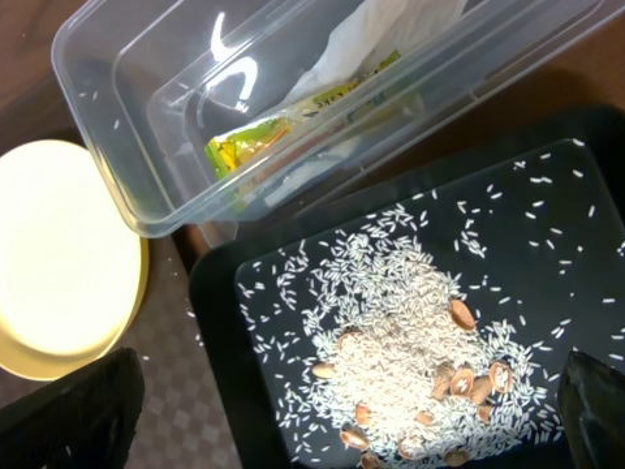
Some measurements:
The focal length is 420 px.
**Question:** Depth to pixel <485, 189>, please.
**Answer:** ~25.1 centimetres.

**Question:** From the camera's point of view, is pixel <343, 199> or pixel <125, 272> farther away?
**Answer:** Pixel <125, 272>.

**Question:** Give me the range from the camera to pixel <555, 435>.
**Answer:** ~23.5 centimetres.

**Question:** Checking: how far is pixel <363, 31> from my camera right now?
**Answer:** ~24.9 centimetres.

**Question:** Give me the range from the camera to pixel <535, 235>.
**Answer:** ~24.0 centimetres.

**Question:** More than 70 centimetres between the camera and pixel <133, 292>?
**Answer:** Nope.

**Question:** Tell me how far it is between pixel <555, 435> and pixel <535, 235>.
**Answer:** ~11.8 centimetres.

